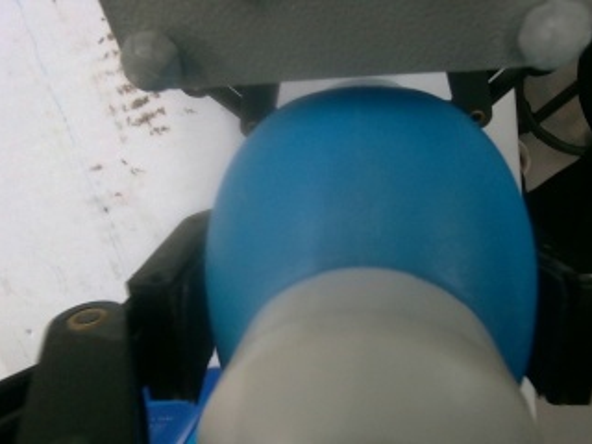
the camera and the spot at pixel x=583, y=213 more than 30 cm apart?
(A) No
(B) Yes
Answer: B
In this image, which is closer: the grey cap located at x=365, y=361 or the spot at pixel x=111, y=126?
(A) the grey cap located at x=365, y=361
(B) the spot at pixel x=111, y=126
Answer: A
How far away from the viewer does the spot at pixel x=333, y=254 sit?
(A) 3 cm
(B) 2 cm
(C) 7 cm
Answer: C
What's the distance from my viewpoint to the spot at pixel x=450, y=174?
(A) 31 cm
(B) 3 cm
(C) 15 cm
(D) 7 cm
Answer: D
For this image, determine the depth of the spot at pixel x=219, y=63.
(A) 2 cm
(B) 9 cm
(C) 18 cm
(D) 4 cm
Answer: B
